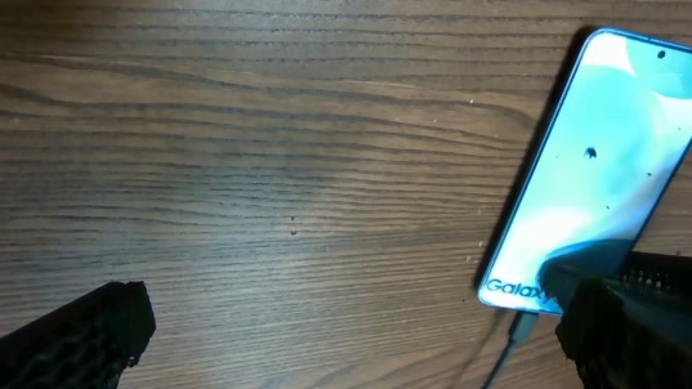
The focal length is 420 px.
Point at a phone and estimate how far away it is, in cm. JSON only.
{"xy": [646, 81], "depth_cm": 19.6}
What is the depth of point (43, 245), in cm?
15.1
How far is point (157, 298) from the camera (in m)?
0.18
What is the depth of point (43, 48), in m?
0.13
